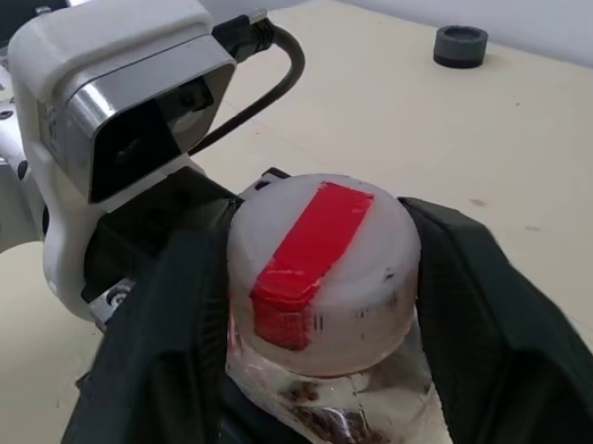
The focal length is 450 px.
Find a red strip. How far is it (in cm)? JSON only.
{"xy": [320, 234], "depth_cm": 8.4}
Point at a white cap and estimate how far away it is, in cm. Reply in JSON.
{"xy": [347, 321], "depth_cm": 7.6}
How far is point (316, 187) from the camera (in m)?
0.094
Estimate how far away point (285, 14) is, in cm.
72.4
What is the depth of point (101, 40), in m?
0.097
